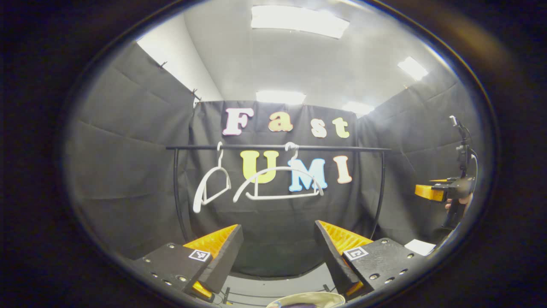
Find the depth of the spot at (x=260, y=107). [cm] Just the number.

140

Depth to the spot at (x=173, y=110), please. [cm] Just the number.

92

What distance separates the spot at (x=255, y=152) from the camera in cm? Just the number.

126

